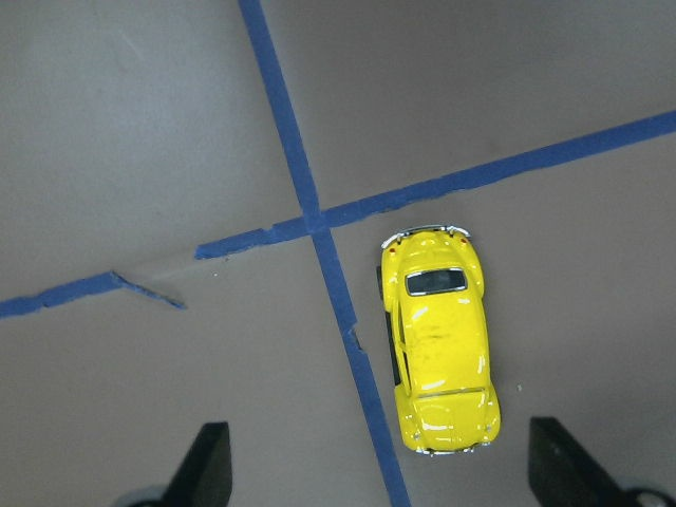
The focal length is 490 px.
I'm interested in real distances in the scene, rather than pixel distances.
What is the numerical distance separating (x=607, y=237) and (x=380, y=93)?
5.09 inches

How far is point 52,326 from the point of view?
0.840 ft

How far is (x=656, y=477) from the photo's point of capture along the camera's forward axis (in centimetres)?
24.7

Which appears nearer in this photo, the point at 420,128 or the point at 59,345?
the point at 420,128

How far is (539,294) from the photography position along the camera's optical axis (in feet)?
0.79

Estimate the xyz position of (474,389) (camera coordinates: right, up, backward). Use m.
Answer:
(0.058, -0.061, -0.215)

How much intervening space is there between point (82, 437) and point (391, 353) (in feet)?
0.57

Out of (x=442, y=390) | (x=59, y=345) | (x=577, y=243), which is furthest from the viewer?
(x=59, y=345)

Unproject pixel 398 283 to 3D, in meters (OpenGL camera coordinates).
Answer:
(0.024, -0.015, -0.219)

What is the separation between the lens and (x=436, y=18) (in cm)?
22.8

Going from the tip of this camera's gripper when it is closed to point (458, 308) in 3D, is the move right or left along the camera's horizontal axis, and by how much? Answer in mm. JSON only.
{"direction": "right", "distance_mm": 38}

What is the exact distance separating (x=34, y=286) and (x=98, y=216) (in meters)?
0.05

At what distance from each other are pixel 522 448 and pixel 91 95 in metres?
0.28

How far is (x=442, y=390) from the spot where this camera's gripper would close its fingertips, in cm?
6.5

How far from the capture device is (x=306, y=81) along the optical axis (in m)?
0.23

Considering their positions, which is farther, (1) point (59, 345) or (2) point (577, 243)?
(1) point (59, 345)

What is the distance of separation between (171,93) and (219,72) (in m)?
0.03

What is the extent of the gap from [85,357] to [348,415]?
142mm

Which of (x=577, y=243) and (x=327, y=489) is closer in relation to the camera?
(x=577, y=243)

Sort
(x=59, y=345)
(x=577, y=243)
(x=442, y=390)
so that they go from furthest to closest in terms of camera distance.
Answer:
(x=59, y=345) → (x=577, y=243) → (x=442, y=390)

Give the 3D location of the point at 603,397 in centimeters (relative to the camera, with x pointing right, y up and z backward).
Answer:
(13.0, -7.4, -24.4)

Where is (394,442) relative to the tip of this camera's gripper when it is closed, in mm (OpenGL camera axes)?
(15, -39, -93)

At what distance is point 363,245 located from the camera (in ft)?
0.80

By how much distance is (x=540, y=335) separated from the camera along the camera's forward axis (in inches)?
9.54

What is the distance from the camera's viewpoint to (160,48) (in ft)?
0.78

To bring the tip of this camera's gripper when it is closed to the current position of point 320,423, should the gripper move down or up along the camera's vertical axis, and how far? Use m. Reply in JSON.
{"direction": "down", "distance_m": 0.030}

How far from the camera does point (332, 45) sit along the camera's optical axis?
0.23 meters
